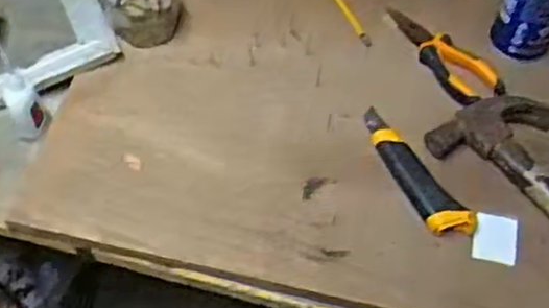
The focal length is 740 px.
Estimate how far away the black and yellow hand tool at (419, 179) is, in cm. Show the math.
Edges: (363, 117), (474, 232)
Actual size parallel to the image plane ≈ 15.6 cm
Apparent size = √((474 - 363)² + (232 - 117)²) = 160 px
Depth = focal length × actual size / apparent size = 740 × 15.6 / 160 = 72.2 cm
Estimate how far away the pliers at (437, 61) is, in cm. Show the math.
Edges: (388, 7), (480, 99)
Actual size parallel to the image plane ≈ 14.1 cm
Apparent size = √((480 - 388)² + (99 - 7)²) = 130 px
Depth = focal length × actual size / apparent size = 740 × 14.1 / 130 = 80.3 cm
